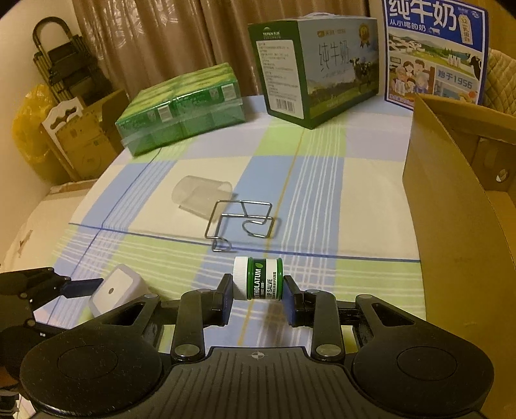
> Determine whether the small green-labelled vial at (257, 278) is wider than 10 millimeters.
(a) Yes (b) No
(a)
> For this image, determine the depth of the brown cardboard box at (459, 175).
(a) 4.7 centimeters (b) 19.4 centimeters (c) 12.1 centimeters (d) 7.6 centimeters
(c)
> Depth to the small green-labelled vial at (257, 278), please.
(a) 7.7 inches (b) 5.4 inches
(b)
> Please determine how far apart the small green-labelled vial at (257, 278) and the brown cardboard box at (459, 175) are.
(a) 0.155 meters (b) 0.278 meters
(a)
